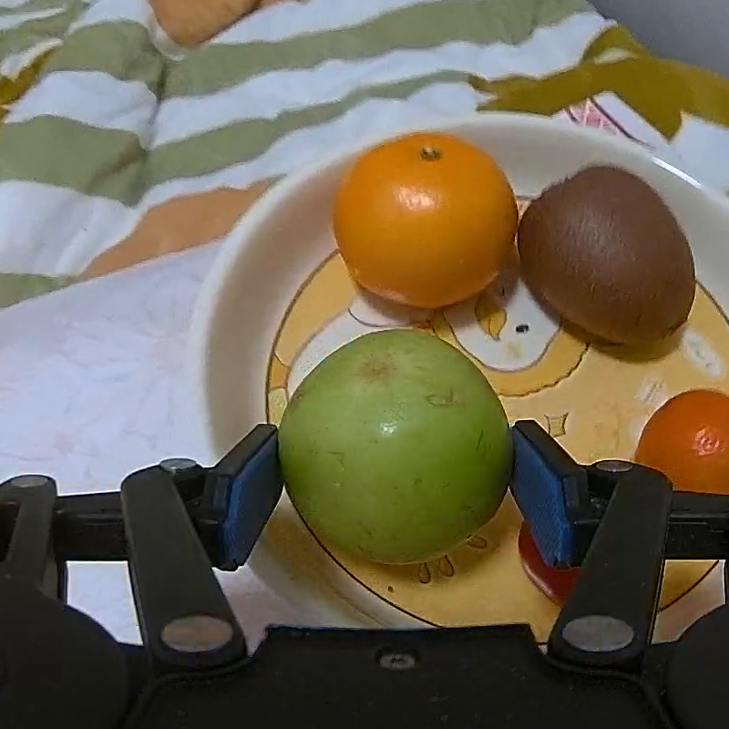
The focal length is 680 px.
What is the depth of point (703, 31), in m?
0.74
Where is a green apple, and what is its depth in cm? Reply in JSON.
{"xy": [395, 436], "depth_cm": 12.7}
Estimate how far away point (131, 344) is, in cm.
21.8
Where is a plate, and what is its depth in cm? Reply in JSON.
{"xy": [279, 301], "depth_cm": 21.8}
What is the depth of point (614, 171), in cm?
21.6
